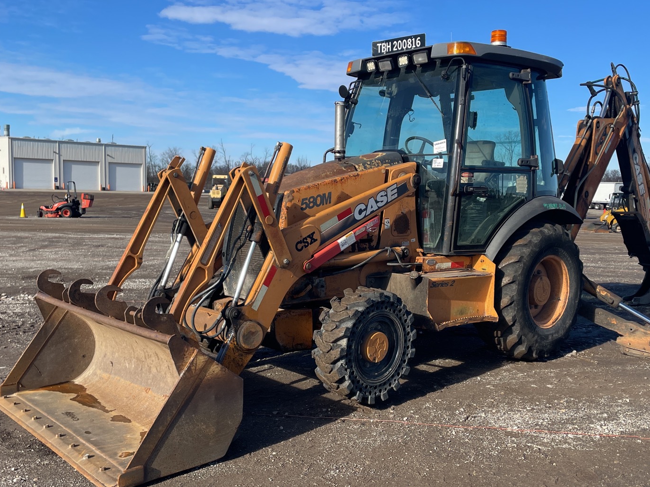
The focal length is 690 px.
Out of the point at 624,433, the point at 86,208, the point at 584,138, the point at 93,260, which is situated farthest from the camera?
the point at 86,208

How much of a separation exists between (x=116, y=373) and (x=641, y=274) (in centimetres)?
1180

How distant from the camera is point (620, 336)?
7.45 meters

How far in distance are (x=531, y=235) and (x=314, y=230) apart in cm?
246

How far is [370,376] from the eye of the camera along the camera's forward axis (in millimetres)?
5133

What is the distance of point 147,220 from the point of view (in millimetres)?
5425

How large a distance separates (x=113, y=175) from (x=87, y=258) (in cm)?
6773

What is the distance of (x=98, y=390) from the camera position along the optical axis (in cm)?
524

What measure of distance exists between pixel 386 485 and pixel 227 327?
4.93 feet

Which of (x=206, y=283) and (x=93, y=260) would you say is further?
(x=93, y=260)

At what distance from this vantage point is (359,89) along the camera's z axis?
6.86 meters

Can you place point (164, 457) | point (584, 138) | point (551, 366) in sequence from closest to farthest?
1. point (164, 457)
2. point (551, 366)
3. point (584, 138)

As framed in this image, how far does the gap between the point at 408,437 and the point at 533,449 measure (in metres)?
0.84

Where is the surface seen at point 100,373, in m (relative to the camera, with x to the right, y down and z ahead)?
(-1.75, 1.02, 5.38)

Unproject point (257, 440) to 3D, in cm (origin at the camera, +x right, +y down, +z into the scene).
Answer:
(-46, 134, 464)

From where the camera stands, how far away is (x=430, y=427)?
4.91m

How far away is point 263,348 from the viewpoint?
698 centimetres

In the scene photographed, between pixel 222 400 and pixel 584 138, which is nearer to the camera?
pixel 222 400

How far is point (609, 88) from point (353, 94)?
12.1 feet

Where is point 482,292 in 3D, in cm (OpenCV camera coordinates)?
(144, 45, 624)

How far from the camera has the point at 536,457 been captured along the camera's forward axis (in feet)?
14.5

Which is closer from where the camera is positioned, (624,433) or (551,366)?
(624,433)

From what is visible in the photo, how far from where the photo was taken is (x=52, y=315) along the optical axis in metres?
5.46
